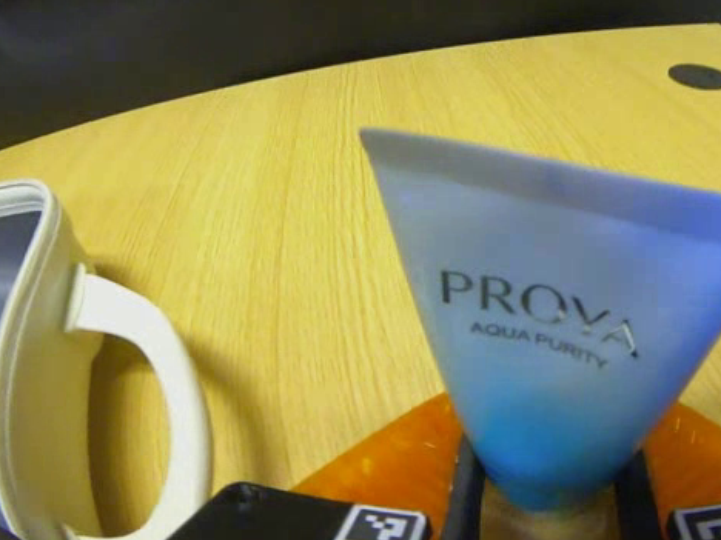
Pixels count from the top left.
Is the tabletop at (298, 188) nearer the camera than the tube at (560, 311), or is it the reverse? the tube
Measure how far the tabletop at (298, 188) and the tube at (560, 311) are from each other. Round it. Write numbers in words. nine inches
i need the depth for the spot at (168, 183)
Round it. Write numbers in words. twelve inches
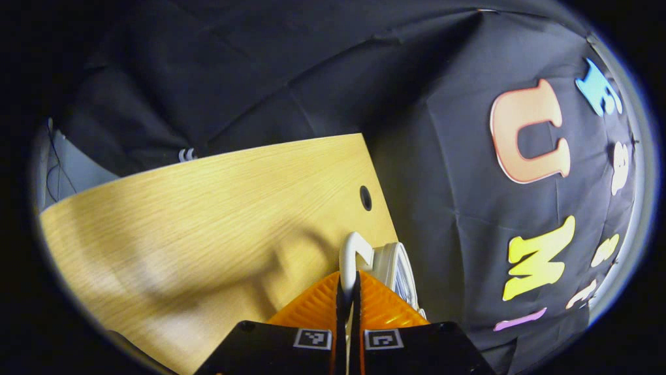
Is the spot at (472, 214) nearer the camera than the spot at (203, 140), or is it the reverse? the spot at (472, 214)
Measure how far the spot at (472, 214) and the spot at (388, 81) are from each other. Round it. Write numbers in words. seventeen inches
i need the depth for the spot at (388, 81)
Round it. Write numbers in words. seventeen inches
